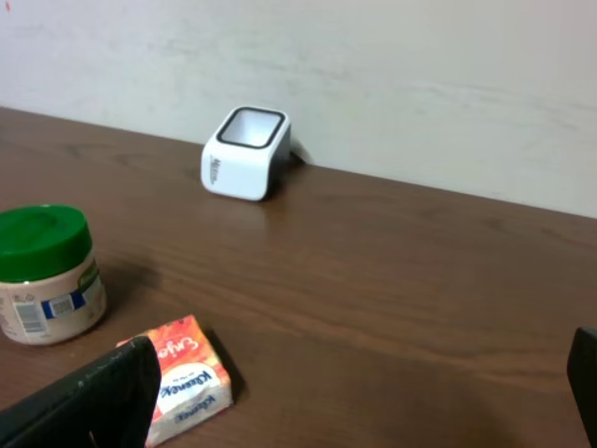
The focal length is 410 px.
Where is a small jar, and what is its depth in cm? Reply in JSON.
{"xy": [31, 250], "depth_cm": 25.0}
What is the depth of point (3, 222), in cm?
27.4
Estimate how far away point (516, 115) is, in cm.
54.4
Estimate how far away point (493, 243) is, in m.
0.49
